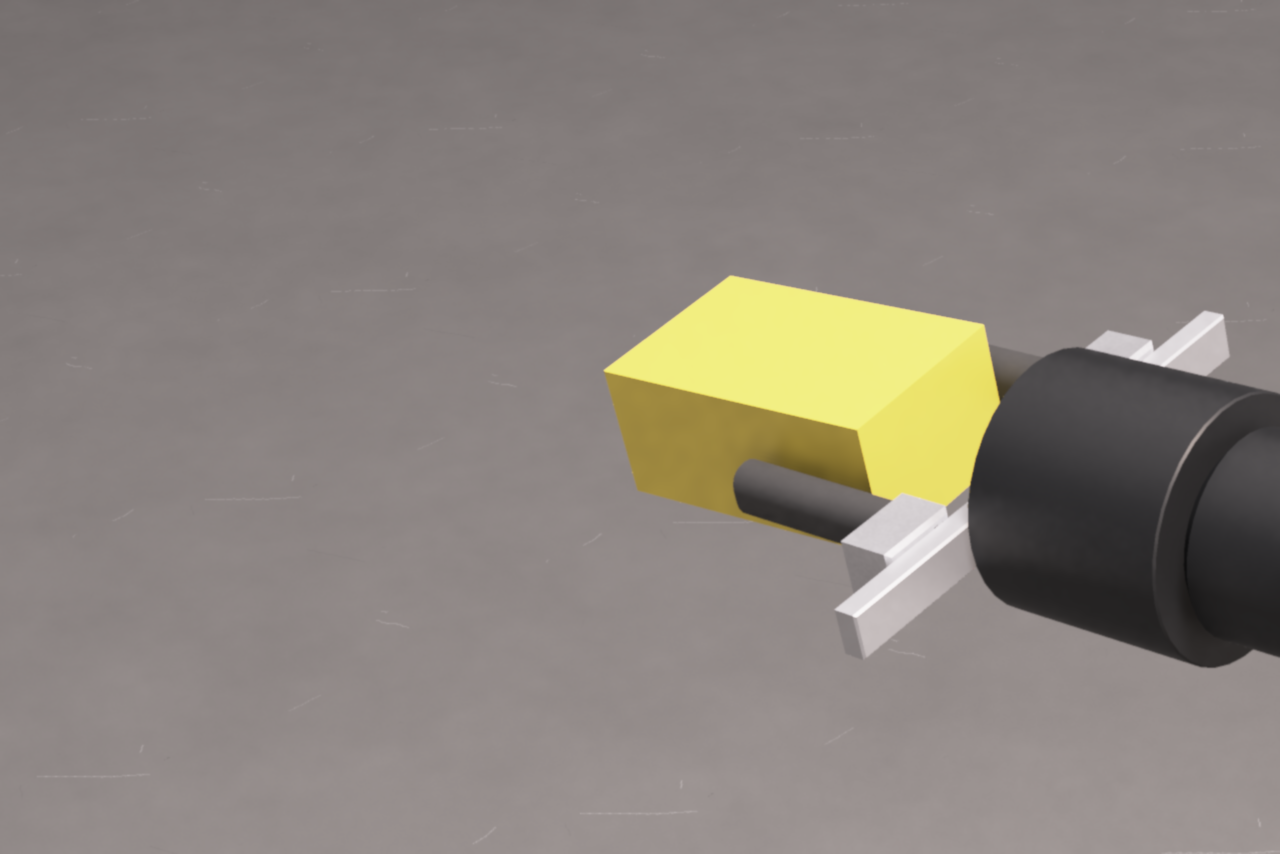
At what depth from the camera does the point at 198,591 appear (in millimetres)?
1136

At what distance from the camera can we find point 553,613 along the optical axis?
1.110 m

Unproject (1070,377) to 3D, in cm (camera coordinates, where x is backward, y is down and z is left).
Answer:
(-59.7, -1.0, -8.9)

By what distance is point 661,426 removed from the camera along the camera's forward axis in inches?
26.42

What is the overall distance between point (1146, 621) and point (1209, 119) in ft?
3.187

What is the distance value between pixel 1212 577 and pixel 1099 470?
0.031 meters

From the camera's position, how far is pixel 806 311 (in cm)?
67.6

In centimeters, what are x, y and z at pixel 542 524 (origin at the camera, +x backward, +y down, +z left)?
(-117.0, 4.0, 4.0)

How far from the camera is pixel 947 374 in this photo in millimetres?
644

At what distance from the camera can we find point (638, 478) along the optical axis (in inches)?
27.10

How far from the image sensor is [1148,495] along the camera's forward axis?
0.568m

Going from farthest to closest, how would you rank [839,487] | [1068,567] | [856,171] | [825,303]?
[856,171] > [825,303] > [839,487] > [1068,567]

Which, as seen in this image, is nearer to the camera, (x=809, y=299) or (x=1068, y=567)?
(x=1068, y=567)

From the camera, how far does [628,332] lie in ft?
4.326

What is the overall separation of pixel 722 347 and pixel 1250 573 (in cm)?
15.8

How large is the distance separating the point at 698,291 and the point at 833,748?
1.239 ft

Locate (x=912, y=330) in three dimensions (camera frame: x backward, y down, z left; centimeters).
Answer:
(-65.6, -2.2, -6.2)

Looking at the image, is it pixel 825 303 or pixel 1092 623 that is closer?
pixel 1092 623

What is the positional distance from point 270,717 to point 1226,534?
1.839ft

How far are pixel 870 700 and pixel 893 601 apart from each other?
0.464m

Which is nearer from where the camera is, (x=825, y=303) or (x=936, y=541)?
(x=936, y=541)

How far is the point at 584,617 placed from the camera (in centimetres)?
110.6

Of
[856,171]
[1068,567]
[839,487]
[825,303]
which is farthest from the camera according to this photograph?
[856,171]
